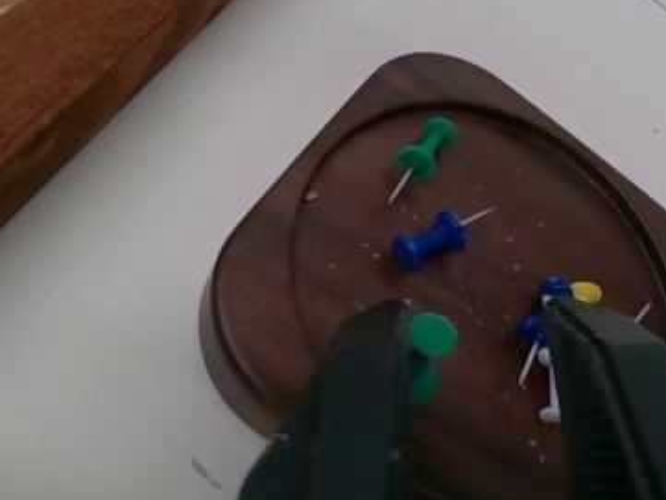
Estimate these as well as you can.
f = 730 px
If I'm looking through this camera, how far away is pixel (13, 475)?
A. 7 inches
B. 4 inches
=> B
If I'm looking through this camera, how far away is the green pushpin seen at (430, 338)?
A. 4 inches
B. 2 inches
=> A
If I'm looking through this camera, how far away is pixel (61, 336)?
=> 5 inches
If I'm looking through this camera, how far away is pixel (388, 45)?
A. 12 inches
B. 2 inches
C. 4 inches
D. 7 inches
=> D
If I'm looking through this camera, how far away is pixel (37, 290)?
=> 5 inches
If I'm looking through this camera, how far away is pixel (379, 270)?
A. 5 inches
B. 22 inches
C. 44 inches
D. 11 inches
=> A
